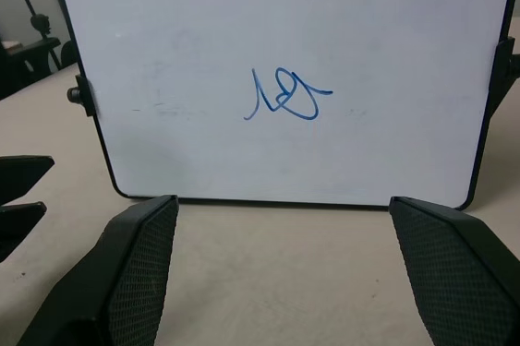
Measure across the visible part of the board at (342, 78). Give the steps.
Actual size ≈ 29.4 cm
Endpoints: (77, 78), (517, 78)
Size in pixels = 517 − 77 = 440 px
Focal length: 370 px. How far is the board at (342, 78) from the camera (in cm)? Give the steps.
Distance from the camera = focal length × actual size / size in pixels = 370 × 29.4 / 440 = 24.7 cm
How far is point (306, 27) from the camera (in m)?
0.224
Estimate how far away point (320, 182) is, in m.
0.267
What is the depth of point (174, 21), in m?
0.238
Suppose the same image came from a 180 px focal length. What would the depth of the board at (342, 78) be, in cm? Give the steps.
Distance from the camera = focal length × actual size / size in pixels = 180 × 29.4 / 440 = 12.0 cm
